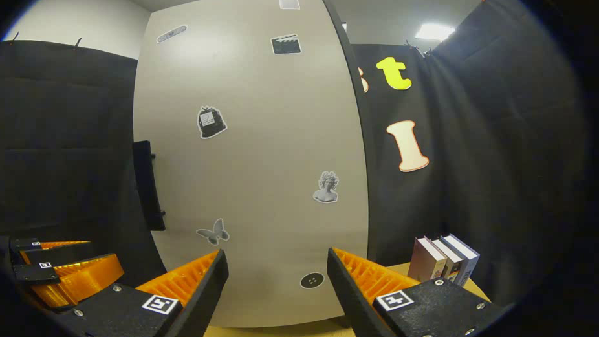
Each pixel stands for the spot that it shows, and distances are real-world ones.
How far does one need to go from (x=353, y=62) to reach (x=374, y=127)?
74.2 centimetres

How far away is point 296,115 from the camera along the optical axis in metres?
0.296

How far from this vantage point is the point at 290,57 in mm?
289

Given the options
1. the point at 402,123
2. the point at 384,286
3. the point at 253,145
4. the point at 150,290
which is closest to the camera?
the point at 150,290

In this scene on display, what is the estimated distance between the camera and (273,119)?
0.955ft

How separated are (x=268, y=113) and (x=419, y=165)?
875 mm

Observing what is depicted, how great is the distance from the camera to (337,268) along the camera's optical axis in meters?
0.127

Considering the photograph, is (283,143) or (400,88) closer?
(283,143)

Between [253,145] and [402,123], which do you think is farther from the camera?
[402,123]

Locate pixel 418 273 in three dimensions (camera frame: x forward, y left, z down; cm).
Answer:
(43.6, -34.3, 33.4)

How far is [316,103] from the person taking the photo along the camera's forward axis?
30.1 centimetres

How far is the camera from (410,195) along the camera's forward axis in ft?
2.835

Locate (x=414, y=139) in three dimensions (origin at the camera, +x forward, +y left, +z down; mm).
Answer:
(925, -588, -157)

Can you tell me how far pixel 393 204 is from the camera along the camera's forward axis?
868mm

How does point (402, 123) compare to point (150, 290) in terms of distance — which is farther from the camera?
point (402, 123)

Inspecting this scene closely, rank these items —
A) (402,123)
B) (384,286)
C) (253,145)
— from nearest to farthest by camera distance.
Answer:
(384,286)
(253,145)
(402,123)

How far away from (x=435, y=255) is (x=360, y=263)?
0.409 meters

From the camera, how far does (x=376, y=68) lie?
3.542ft

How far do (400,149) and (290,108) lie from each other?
2.668ft

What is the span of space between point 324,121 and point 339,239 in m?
0.221

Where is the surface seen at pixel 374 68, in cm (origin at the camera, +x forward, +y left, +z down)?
(108.2, -48.7, -68.4)

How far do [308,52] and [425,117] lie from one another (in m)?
0.928

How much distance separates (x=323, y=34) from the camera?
0.294 m
